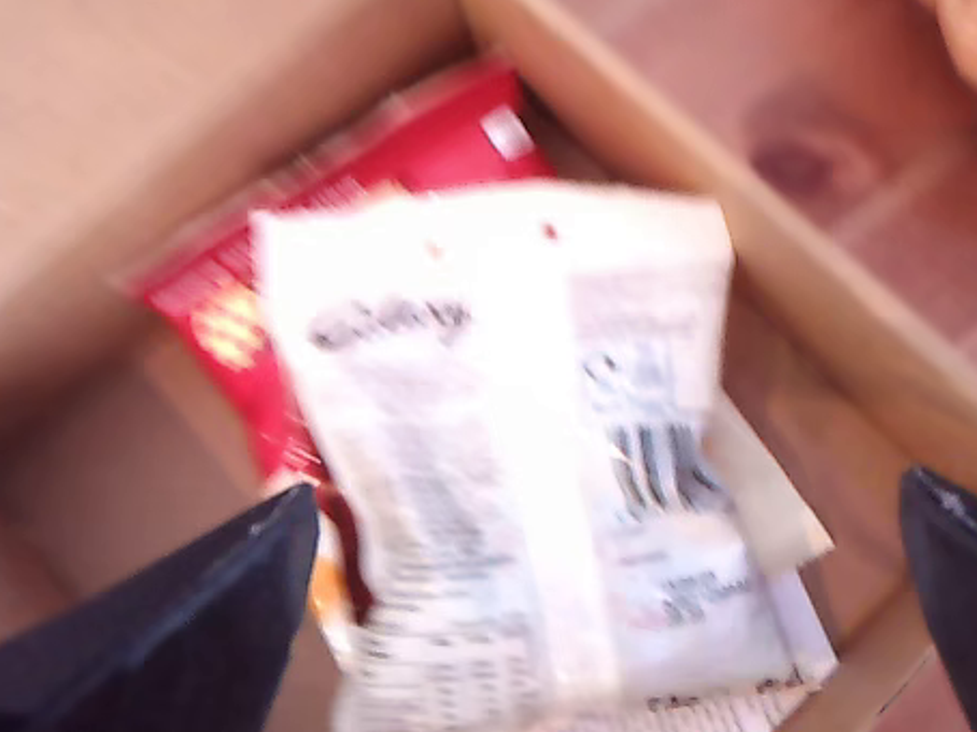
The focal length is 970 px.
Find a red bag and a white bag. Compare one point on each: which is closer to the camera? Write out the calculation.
Red bag: pixel (450, 132), depth ≈ 27.2 cm
White bag: pixel (498, 352), depth ≈ 24.1 cm
Compare the depths: 24.1 < 27.2
Closer to the camera: white bag
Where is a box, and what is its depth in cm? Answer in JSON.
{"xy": [57, 444], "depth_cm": 28.2}
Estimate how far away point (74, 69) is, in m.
0.237
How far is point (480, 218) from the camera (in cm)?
25.3
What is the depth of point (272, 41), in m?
0.242
